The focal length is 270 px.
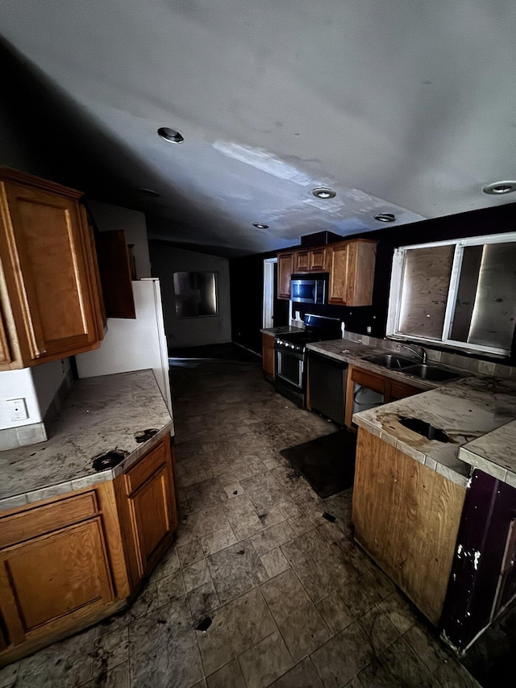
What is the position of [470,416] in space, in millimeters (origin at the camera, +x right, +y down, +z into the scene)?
(1196, 409, 1542)

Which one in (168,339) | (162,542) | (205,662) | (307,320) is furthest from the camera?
(168,339)

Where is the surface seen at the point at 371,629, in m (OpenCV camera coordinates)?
(0.55, 1.40, 1.34)

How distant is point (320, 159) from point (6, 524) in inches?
92.5

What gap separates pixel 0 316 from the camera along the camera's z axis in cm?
110

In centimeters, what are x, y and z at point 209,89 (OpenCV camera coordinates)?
(-21, -111, 120)

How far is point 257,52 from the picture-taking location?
97cm

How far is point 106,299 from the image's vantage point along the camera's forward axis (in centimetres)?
198

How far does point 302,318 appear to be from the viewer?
448 cm

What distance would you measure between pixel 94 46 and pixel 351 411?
3.17 meters

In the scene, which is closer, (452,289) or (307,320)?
(452,289)

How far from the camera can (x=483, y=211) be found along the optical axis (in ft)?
7.16

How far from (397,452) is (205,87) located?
193 centimetres

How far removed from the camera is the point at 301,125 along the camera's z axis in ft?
4.42

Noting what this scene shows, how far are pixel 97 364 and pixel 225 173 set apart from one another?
6.27ft

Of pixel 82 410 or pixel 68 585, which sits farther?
pixel 82 410

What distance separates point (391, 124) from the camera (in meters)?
1.22

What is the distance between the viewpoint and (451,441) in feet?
4.35

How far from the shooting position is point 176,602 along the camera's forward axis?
146 centimetres

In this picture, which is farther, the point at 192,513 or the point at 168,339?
the point at 168,339

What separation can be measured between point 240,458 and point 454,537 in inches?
71.7

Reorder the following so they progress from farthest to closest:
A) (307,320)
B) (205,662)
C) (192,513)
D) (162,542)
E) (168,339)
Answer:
1. (168,339)
2. (307,320)
3. (192,513)
4. (162,542)
5. (205,662)

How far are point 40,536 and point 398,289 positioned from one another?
3.36 m
